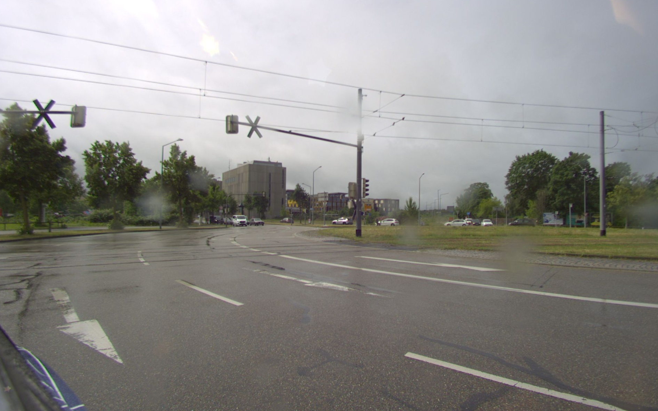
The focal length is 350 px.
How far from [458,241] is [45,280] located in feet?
57.1

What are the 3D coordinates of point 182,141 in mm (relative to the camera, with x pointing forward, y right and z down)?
(39220, -16799, -7089)

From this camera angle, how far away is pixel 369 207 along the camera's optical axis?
74137 millimetres

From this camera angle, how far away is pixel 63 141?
2476 centimetres

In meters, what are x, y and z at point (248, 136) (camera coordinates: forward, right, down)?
(18.16, -4.25, -3.57)

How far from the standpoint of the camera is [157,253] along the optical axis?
13.8 meters

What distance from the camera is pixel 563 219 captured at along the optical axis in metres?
75.5

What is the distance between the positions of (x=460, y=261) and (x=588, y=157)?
3163 inches

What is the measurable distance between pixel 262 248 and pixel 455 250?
821 centimetres

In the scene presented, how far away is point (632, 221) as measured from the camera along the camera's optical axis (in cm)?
6891

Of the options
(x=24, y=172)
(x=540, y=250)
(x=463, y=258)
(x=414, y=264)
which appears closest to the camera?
(x=414, y=264)

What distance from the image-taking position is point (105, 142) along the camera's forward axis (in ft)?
115

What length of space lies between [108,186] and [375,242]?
30716 millimetres

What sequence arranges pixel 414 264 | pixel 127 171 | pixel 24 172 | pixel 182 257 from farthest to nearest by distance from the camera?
pixel 127 171, pixel 24 172, pixel 182 257, pixel 414 264

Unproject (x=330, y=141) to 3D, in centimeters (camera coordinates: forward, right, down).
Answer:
(1977, 8, -356)

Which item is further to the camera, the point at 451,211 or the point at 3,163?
the point at 451,211

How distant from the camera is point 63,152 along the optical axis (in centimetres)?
2481

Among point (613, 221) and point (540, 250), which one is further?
point (613, 221)

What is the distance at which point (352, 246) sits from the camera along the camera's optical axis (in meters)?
16.0

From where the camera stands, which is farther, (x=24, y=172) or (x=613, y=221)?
(x=613, y=221)

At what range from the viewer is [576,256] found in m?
11.2

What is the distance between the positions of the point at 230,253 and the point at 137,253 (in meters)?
3.70

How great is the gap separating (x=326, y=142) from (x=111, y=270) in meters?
13.0
